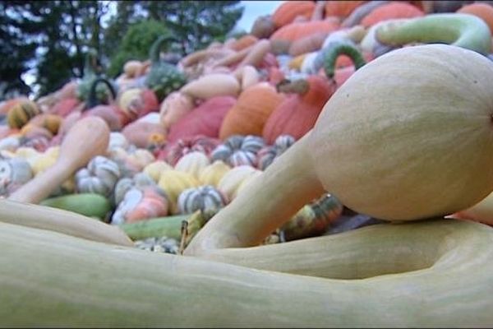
[request] How far does the camera sit from the curved green gourd @ [439, 31]?
Options: 4.50 meters | 2.88 meters
[reply] 2.88 meters
[request] Could you figure out which of the red-orange pumpkin @ [298, 108] and point [324, 253] is farther away?
Options: point [324, 253] | the red-orange pumpkin @ [298, 108]
[reply] the red-orange pumpkin @ [298, 108]
[request] Is point [223, 225] nearer to the camera than the cream colored gourd @ [212, 86], or the other way round?
Options: the cream colored gourd @ [212, 86] | point [223, 225]
[reply] point [223, 225]
[request] Length of the straight line joining the red-orange pumpkin @ [298, 108] and the curved green gourd @ [439, 31]?
Options: 0.28 meters | 1.37 meters | 0.62 meters | 2.99 meters
[reply] 0.62 meters
[request] Q: distance between point [299, 104] and the cream colored gourd @ [212, 86]?
Options: 1.16 meters | 0.75 meters
[reply] 1.16 meters
